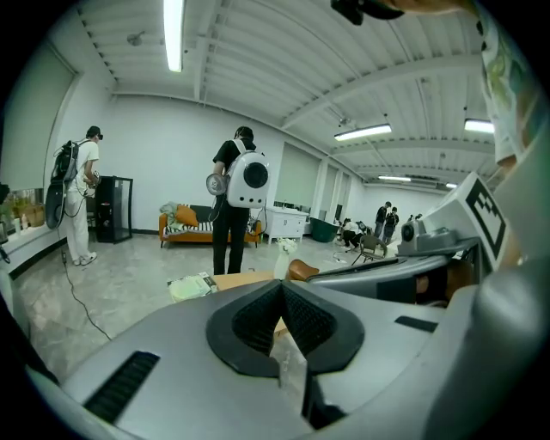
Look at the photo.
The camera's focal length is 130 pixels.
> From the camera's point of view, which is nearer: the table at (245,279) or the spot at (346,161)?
The table at (245,279), it seems.
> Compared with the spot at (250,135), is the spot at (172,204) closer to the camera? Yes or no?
No
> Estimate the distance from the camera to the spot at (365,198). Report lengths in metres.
5.12 metres or so.
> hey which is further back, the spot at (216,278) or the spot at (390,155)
The spot at (390,155) lies farther out.
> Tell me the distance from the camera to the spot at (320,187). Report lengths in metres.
3.98 metres or so.
